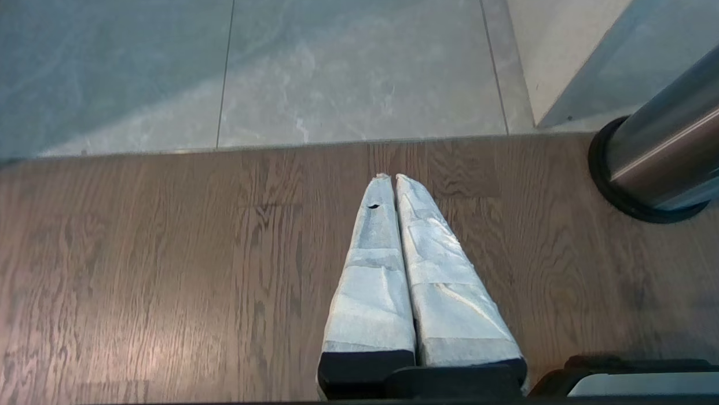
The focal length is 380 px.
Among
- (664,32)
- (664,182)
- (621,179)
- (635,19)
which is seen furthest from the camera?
(664,32)

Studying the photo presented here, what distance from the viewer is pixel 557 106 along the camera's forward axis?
0.727 m

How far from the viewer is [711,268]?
69.3 cm

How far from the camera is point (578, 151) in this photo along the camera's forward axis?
785mm

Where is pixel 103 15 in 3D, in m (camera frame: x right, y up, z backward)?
(-0.644, 0.470, -0.945)

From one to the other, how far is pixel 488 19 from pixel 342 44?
0.363 metres

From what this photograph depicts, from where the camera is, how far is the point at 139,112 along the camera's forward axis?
838mm

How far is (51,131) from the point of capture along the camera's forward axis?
32.49 inches

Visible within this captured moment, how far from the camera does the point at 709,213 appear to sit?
2.400 feet

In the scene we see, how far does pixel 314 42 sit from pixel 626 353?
899mm

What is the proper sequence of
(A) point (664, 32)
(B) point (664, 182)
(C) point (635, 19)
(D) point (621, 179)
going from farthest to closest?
(A) point (664, 32) > (D) point (621, 179) > (B) point (664, 182) > (C) point (635, 19)

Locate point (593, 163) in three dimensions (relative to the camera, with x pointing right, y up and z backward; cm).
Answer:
(47.1, 7.8, -75.9)

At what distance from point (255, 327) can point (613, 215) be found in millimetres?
715

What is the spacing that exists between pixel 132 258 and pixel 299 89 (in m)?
0.491

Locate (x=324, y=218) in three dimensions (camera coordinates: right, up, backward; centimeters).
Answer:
(-7.1, -3.1, -74.3)

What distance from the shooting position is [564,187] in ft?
2.482

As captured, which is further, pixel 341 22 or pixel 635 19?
pixel 341 22

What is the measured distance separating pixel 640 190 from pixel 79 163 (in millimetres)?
1114

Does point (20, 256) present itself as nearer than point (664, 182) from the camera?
No

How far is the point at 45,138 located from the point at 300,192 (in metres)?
0.583

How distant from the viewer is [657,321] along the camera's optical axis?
662 millimetres

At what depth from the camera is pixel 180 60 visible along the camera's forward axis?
0.892 m

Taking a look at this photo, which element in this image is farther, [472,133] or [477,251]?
[472,133]
